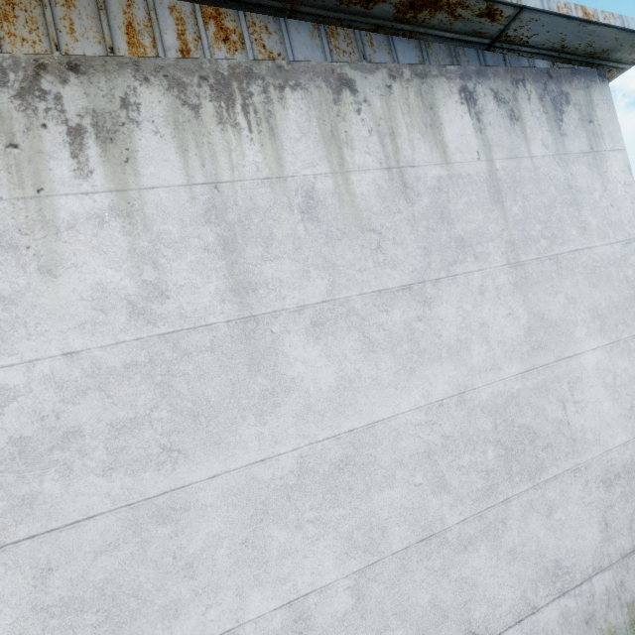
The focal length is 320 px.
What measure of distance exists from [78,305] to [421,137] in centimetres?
411

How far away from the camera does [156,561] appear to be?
2.72 m

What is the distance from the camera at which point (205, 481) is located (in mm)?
2885

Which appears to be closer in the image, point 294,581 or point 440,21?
point 294,581

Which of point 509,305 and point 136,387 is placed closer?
point 136,387

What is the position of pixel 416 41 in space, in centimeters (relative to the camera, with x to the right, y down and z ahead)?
(125, -349, 402)

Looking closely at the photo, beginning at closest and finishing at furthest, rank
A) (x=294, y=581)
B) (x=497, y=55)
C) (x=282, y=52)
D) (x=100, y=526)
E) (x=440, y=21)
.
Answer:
(x=100, y=526) → (x=294, y=581) → (x=282, y=52) → (x=440, y=21) → (x=497, y=55)

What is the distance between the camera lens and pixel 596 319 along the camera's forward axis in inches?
173

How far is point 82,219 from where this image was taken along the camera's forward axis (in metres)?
2.82

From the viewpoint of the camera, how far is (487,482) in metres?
3.68

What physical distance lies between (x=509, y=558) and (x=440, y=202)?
4.24m

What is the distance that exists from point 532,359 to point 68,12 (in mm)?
6156

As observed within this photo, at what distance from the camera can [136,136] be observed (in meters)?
3.01

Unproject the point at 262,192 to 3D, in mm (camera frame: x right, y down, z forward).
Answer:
(-570, -1289, 3287)

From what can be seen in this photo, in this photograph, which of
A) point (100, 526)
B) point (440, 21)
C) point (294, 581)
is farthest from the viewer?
point (440, 21)

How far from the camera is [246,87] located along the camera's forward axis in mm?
3350

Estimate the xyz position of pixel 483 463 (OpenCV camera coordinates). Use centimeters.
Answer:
(193, 170, 369)

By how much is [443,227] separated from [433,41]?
2463 millimetres

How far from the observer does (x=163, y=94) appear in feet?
10.2

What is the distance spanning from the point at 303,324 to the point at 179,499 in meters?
1.93

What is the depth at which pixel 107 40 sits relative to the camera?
9.91ft

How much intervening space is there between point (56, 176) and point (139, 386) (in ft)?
6.54
